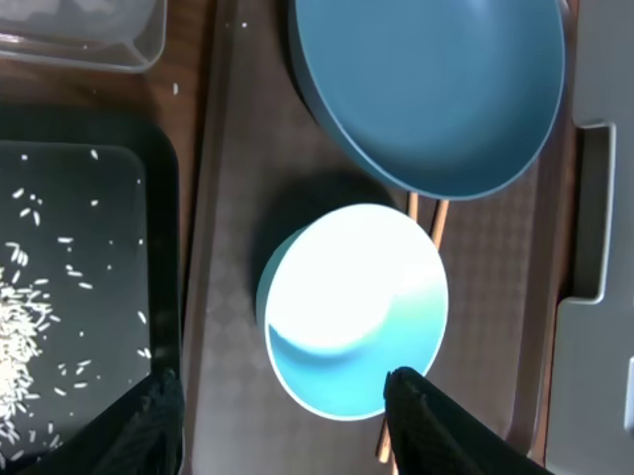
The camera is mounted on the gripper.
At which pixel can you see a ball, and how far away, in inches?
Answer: not found
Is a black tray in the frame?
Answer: yep
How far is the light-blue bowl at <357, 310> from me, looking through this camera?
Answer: roughly 11.4 in
